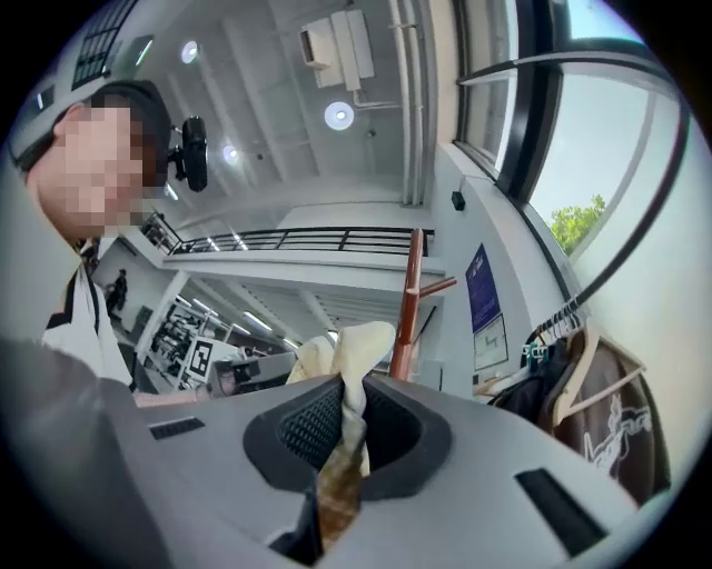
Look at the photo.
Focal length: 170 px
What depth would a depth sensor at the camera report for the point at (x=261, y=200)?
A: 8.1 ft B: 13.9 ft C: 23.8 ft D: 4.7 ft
B
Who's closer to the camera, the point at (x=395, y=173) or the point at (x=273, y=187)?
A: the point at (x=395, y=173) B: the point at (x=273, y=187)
A
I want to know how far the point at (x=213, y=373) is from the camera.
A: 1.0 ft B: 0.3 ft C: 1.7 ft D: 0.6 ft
D
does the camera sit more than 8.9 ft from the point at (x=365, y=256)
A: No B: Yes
A
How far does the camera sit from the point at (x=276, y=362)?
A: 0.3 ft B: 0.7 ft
B
